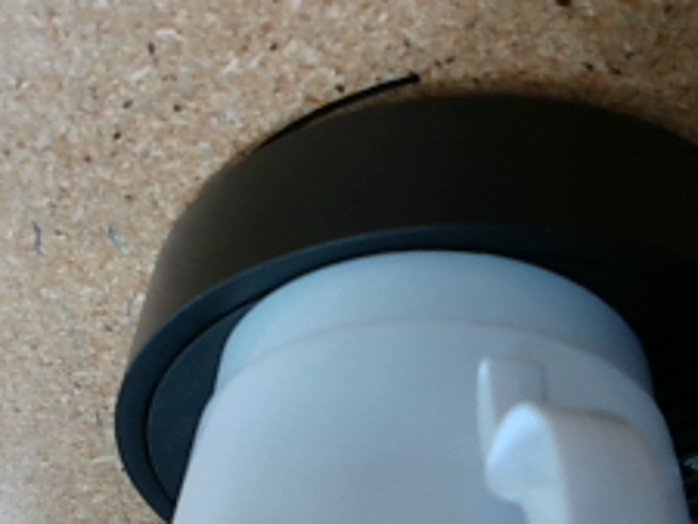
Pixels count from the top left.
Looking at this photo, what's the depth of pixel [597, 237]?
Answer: around 4.6 inches
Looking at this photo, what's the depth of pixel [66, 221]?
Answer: around 6.5 inches
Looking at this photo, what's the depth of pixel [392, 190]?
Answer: around 4.9 inches
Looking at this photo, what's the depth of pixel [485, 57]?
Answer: around 5.3 inches
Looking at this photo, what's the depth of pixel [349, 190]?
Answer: around 5.0 inches
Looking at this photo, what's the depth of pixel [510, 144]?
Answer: around 5.0 inches
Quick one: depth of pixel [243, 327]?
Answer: around 5.2 inches
